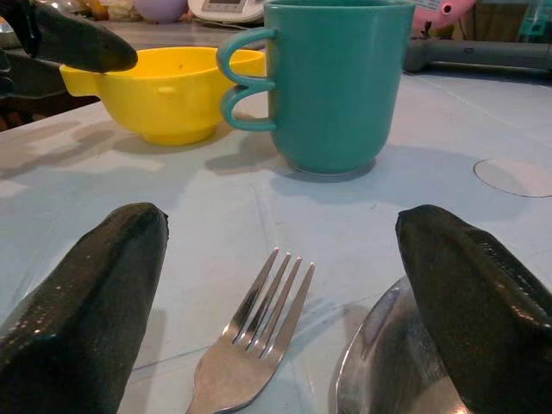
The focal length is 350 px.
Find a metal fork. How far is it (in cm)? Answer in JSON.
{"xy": [250, 361], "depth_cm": 11.1}
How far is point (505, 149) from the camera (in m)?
0.23
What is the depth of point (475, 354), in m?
0.07
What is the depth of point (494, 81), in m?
0.37
